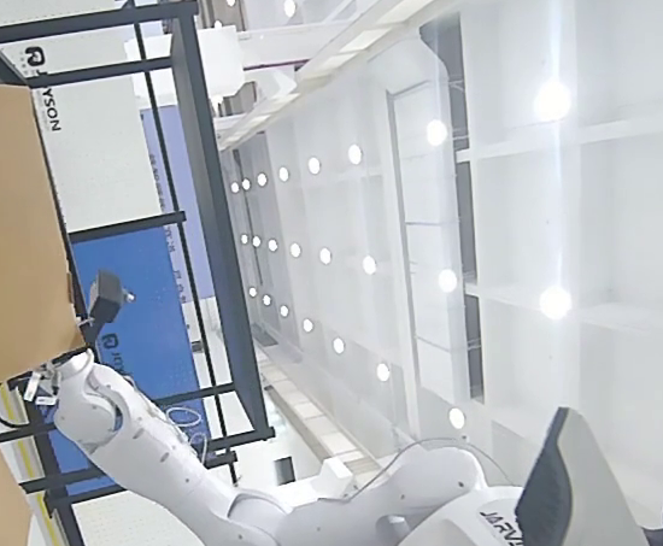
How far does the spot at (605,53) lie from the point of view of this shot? 3.78 metres
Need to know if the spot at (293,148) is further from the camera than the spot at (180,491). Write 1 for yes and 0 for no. 1
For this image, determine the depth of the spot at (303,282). 7.35 metres
